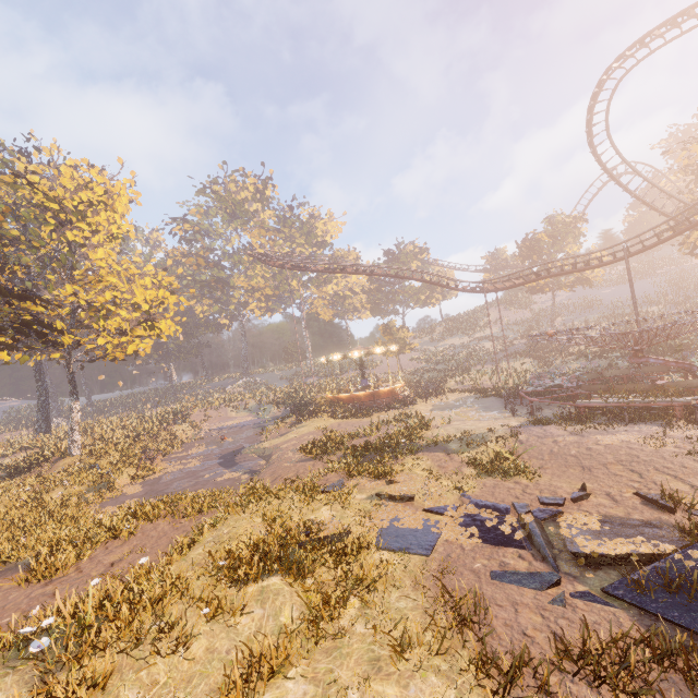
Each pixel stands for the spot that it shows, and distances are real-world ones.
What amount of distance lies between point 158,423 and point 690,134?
100535 mm

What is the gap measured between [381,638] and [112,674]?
162 inches

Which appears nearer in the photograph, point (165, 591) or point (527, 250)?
point (165, 591)

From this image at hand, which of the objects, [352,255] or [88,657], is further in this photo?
[352,255]

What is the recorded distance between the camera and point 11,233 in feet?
63.2

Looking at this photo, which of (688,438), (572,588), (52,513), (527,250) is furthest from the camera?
(527,250)

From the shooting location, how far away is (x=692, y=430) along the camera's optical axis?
11.9 meters

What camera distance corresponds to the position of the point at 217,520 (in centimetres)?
957

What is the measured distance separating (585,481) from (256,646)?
31.3 feet

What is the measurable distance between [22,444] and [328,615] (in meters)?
38.4

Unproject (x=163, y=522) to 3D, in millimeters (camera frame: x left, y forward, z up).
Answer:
(6048, 11352, -5658)

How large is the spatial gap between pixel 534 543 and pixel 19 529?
58.0 ft

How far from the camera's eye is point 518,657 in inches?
181

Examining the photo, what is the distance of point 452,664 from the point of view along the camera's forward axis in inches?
197

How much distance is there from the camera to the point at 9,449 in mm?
29938

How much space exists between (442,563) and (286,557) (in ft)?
11.4

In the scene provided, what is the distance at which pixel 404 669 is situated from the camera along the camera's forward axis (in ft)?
16.6

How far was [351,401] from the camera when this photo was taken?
31.7m

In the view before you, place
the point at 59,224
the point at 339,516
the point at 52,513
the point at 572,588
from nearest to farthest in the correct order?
the point at 572,588, the point at 339,516, the point at 52,513, the point at 59,224

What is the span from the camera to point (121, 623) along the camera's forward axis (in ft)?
20.2

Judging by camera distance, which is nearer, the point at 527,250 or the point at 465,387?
the point at 465,387

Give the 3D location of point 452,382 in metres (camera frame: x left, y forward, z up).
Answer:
(-10.78, 36.50, -3.48)

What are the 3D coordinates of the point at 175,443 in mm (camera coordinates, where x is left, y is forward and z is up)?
(14151, 28391, -7674)
